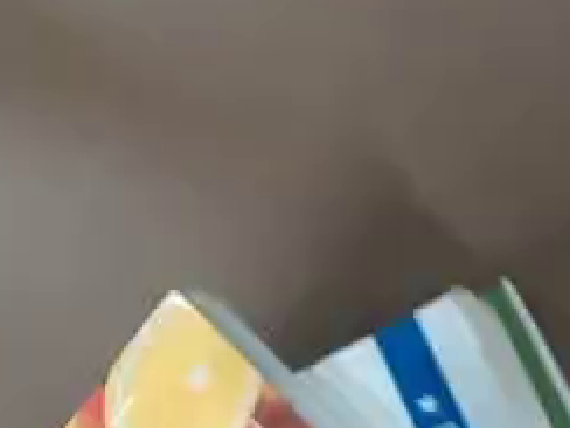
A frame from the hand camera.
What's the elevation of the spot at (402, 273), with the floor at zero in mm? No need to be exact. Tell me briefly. It's 0 mm up.
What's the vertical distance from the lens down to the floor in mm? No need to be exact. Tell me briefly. The camera is at 201 mm.
